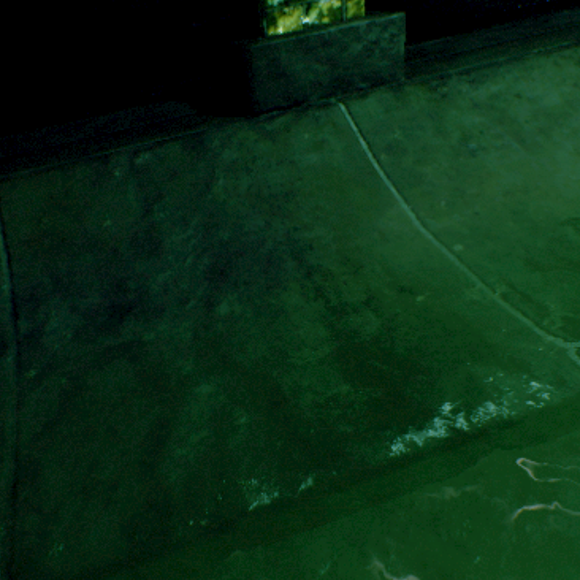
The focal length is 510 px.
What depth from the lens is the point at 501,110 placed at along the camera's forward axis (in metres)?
2.01

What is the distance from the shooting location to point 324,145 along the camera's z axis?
6.09 feet

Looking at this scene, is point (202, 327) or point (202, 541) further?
point (202, 327)

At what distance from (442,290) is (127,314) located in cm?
88

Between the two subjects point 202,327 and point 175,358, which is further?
point 202,327

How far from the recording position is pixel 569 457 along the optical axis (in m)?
1.10

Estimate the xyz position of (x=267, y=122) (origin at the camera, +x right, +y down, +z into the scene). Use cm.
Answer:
(-9, -59, 189)

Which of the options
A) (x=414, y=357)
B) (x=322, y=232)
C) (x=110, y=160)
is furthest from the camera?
(x=110, y=160)

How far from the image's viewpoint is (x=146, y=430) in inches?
42.9

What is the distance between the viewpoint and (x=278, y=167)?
179cm

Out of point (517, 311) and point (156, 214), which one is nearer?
point (517, 311)

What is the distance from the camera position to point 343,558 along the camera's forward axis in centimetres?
94

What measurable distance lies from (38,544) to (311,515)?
52 cm

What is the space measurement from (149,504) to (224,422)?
0.24 metres

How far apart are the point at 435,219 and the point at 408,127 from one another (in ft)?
1.44

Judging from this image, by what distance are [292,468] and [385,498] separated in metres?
0.22

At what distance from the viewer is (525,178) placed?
1.81 m

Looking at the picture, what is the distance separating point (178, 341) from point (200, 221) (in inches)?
19.0

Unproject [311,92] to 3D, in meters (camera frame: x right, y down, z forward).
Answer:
(0.07, -0.73, 2.00)

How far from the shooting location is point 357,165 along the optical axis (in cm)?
182

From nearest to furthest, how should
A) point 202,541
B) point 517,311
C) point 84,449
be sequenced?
point 202,541
point 84,449
point 517,311

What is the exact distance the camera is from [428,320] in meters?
1.33

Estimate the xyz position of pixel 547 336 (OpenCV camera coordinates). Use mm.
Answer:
(603, 118, 1245)
